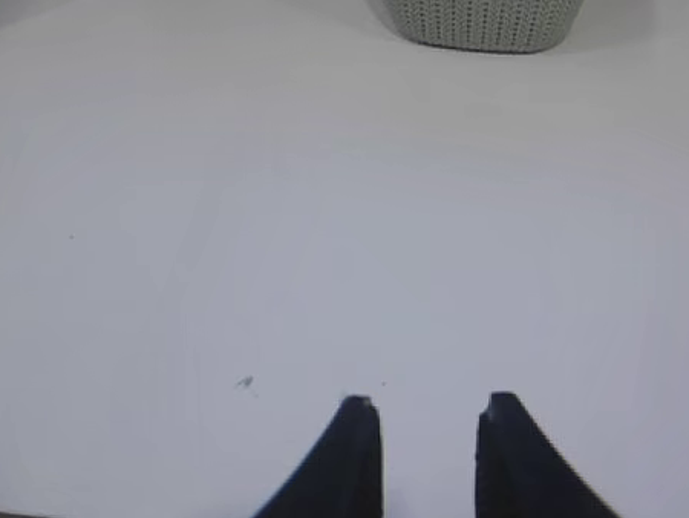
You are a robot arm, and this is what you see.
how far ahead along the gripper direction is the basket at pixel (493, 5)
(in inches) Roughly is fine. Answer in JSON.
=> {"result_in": 16}
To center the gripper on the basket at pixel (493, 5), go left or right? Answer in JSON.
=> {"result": "right"}
